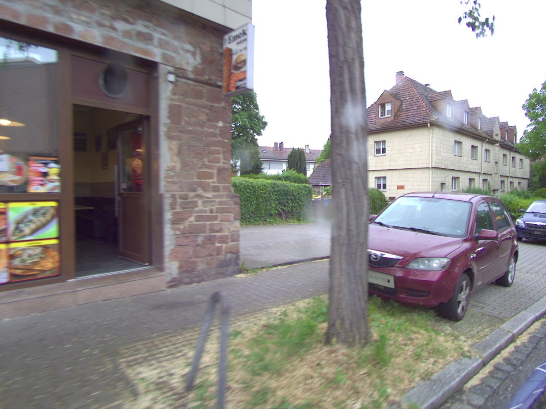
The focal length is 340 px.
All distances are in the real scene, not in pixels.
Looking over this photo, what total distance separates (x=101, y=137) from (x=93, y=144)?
0.99 metres

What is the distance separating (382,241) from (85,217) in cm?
685

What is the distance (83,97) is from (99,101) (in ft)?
0.60

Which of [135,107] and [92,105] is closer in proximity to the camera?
[92,105]

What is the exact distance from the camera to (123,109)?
181 inches

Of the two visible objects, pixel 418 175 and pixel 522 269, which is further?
pixel 418 175

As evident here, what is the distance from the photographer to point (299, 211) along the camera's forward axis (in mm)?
17730

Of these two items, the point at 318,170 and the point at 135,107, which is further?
the point at 318,170

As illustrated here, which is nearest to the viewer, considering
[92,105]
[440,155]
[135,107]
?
[92,105]

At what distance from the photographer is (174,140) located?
4.86 metres

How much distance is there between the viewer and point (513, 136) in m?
39.4

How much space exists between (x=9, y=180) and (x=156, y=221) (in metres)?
1.75

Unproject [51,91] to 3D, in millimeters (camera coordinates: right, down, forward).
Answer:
(-2662, -1302, 4071)

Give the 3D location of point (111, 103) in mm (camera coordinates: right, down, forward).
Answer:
(-2135, -1294, 4483)

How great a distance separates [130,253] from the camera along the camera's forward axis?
214 inches

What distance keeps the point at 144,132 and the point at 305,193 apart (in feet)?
44.7

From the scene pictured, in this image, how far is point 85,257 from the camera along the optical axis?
5639mm

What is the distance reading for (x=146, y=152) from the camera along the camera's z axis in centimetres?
491

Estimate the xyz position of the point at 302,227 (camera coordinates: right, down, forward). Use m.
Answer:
(1.27, 0.96, 14.60)

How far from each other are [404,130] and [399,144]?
1.03 metres

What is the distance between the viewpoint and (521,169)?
1500 inches

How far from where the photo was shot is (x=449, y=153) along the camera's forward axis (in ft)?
79.1

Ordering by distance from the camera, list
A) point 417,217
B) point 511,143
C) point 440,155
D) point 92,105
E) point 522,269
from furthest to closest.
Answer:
point 511,143 → point 440,155 → point 522,269 → point 417,217 → point 92,105
